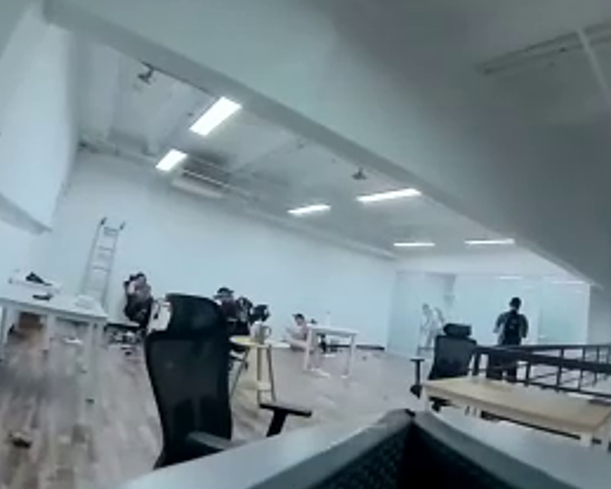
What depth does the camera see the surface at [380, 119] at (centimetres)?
216.4cm
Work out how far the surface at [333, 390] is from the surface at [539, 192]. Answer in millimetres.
3771mm
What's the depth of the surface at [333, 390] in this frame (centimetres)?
484.8cm
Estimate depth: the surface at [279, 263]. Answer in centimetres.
630.9cm
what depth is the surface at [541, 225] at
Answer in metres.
3.445m
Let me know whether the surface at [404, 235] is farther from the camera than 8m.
no
